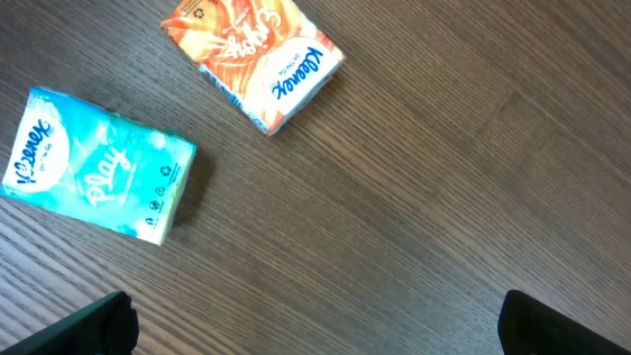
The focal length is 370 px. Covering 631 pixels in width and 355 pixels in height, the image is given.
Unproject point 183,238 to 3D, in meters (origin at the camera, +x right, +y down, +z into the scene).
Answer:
(-0.072, 0.034, 0.200)

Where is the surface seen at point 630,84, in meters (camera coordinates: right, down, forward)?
(0.199, -0.059, 0.227)

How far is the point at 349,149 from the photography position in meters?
0.207

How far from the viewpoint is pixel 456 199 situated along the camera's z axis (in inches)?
8.62

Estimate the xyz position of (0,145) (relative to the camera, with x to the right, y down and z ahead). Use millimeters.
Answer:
(-159, -16, 183)

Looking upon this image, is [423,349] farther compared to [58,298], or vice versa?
[423,349]

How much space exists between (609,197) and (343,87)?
0.189 meters

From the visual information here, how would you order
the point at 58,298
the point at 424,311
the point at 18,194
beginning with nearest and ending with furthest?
1. the point at 18,194
2. the point at 58,298
3. the point at 424,311

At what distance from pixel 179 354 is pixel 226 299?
0.136 ft

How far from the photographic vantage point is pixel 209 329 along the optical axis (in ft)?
0.677

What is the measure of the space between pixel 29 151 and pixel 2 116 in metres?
0.046

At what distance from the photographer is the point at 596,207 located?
23.3cm

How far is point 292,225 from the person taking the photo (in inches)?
8.16

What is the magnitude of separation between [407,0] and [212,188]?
0.150m

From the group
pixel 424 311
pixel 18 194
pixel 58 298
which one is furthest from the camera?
pixel 424 311

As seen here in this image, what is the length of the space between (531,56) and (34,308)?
0.315 meters

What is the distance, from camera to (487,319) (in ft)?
0.754

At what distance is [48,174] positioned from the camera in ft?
0.521

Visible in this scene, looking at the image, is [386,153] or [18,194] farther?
[386,153]

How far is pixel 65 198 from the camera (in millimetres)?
162

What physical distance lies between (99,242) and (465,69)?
226 mm

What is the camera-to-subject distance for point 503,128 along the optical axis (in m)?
0.219

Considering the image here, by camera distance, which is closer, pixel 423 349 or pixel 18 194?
pixel 18 194
